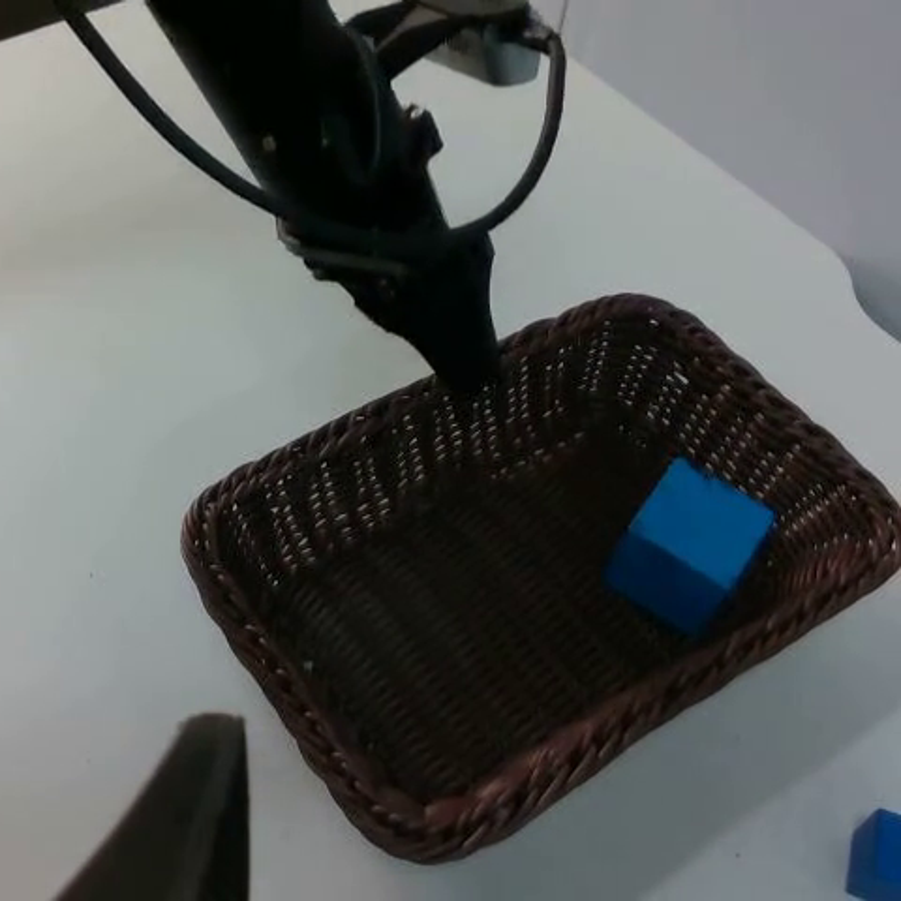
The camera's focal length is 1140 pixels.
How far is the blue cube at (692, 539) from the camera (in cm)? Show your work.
Actual size ≈ 6.9 cm
Edge pixels: (648, 610), (728, 485)
Size in the image = √((728 − 648)² + (610 − 485)²) = 148 px
Depth = focal length × actual size / size in the image = 1140 × 6.9 / 148 = 53.1 cm
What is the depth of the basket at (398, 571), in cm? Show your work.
Actual size ≈ 19.1 cm
Edge pixels: (431, 380), (661, 722)
Size in the image = √((661 − 431)² + (722 − 380)²) = 412 px
Depth = focal length × actual size / size in the image = 1140 × 19.1 / 412 = 52.8 cm
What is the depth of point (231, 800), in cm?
9.3
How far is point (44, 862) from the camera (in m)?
0.477
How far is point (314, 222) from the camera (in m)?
0.417
